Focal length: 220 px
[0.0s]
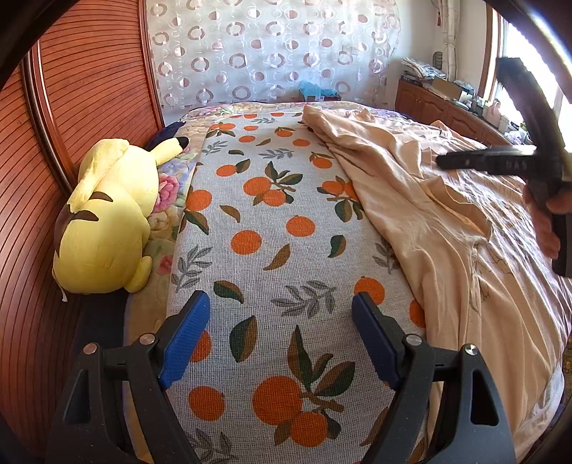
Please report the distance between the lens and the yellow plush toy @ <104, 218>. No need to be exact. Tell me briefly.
Roughly 296 mm.
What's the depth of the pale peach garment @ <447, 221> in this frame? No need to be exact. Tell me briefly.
147 mm, roughly.
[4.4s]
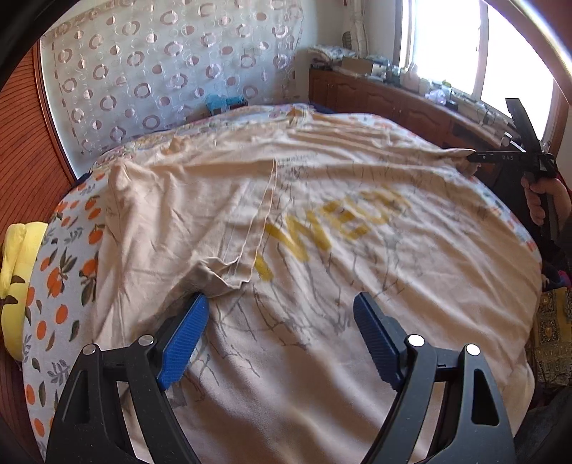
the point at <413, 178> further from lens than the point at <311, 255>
Yep.
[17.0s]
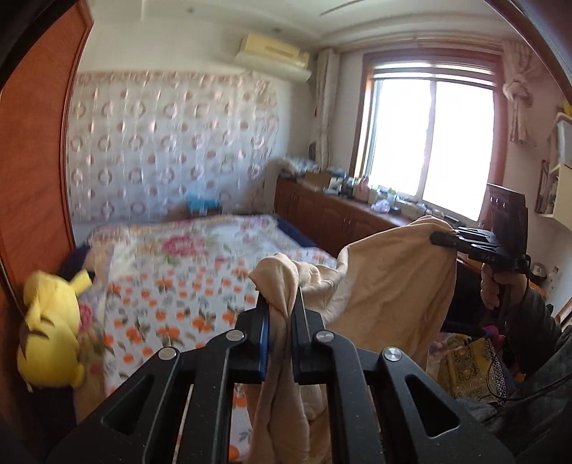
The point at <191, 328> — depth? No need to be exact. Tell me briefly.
Roughly 369 mm from the viewpoint.
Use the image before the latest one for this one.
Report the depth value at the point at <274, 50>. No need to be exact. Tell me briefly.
About 1420 mm from the camera.
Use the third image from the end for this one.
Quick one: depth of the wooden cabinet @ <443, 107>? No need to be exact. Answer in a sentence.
That's 1157 mm.
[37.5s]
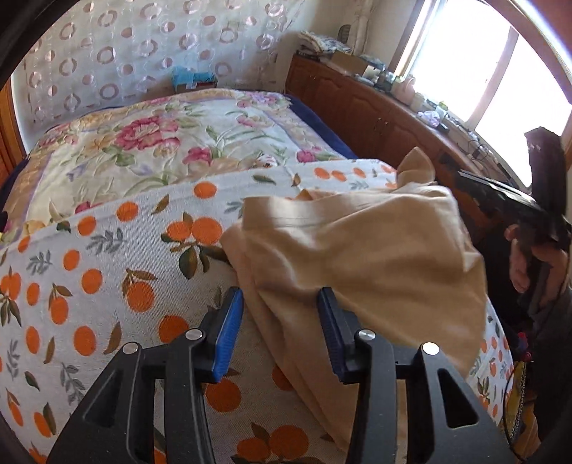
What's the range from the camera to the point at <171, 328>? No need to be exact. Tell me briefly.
Approximately 113 mm.
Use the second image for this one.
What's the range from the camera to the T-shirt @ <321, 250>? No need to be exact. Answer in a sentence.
The T-shirt @ <321, 250> sits about 159 mm away.
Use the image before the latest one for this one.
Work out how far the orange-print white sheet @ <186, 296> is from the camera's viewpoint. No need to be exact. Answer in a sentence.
The camera is 445 mm from the orange-print white sheet @ <186, 296>.
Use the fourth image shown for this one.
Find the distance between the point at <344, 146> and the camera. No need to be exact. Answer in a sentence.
I'd say 892 mm.
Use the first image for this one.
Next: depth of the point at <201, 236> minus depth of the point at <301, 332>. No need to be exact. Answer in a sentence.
The gap is 40 mm.
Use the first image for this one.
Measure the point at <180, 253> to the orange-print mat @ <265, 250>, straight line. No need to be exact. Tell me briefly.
~57 mm
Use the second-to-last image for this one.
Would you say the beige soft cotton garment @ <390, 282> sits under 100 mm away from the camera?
Nope.
